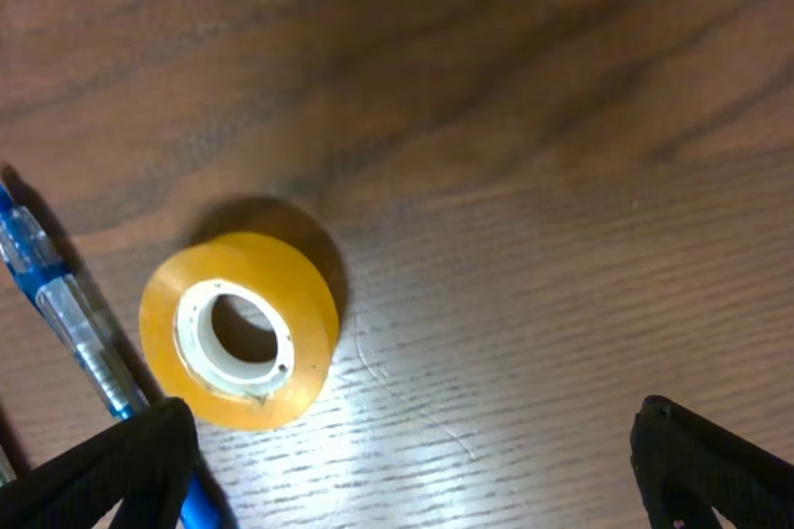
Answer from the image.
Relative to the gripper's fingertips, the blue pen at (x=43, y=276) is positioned 10.8 centimeters to the left, 0.9 centimeters up and 5.2 centimeters forward.
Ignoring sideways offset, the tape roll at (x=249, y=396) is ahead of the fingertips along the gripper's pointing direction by 3.7 centimeters.
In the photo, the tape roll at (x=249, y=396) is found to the left of the gripper.
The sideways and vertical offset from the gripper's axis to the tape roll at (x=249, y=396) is 4.7 centimeters to the left and 2.2 centimeters down.
